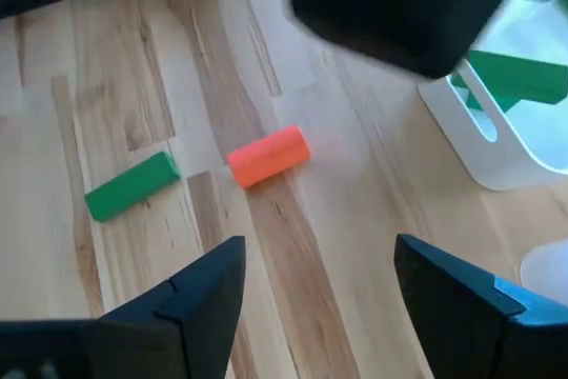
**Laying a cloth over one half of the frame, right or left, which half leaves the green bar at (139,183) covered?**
left

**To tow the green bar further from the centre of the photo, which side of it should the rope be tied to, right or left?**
left

